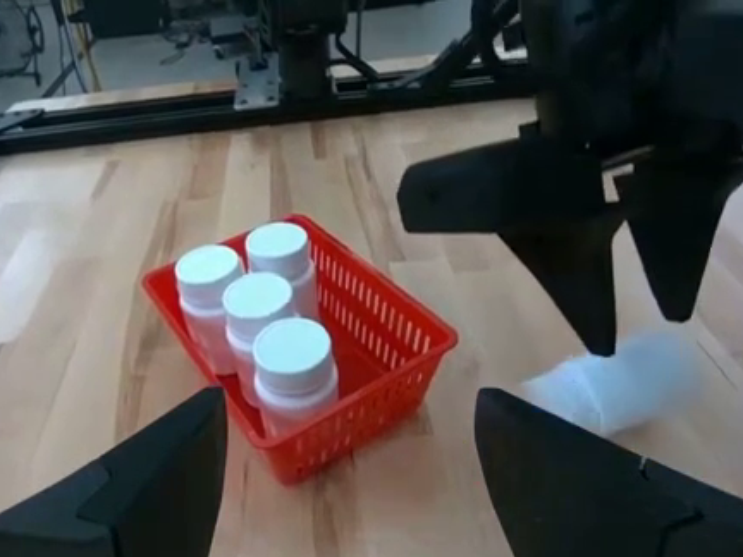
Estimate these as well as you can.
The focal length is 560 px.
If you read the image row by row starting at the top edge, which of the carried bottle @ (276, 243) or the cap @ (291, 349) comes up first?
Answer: The carried bottle
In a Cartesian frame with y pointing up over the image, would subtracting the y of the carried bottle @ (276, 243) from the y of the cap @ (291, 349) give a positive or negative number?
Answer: Negative
